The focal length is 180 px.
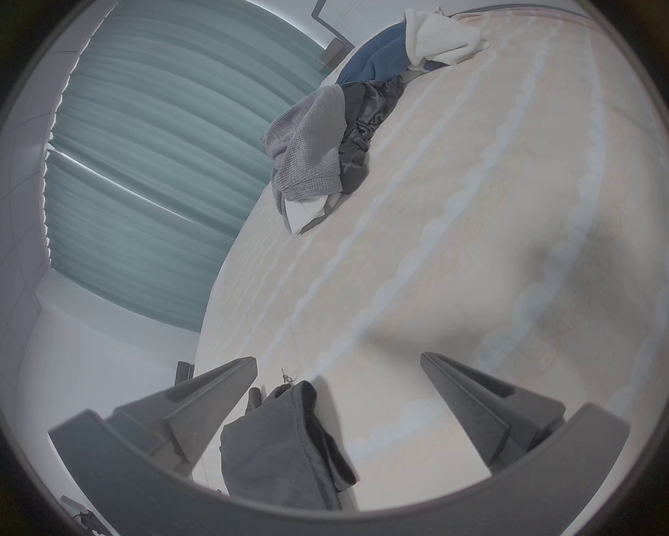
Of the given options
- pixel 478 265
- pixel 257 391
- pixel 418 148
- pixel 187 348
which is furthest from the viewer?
pixel 187 348

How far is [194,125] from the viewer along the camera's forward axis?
2.864ft

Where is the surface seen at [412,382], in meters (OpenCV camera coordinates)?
(0.047, 0.069, 0.093)

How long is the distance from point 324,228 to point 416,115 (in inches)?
7.87

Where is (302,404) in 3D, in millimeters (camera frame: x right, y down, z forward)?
(-24, 103, 116)

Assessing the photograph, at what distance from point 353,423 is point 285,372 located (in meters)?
0.107

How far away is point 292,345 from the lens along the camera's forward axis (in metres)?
0.196

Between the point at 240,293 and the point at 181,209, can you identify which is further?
the point at 181,209

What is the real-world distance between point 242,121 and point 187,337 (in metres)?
2.568

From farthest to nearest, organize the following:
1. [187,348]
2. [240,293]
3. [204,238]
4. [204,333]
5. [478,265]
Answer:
1. [187,348]
2. [204,238]
3. [204,333]
4. [240,293]
5. [478,265]

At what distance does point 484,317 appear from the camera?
0.078 metres

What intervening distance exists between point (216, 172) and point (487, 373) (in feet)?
5.476

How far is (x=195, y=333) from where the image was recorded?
2.059m

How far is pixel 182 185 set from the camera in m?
1.094

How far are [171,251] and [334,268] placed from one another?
6.512ft

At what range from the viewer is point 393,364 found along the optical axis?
10.6 cm

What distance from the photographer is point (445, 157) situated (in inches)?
5.09

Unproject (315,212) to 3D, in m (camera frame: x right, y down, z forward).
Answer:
(-0.025, -0.074, 0.234)

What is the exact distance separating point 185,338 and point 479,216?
2.937 meters

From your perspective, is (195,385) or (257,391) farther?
(257,391)

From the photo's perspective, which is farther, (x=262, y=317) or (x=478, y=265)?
(x=262, y=317)

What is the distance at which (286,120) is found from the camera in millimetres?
228

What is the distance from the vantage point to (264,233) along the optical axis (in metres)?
0.501
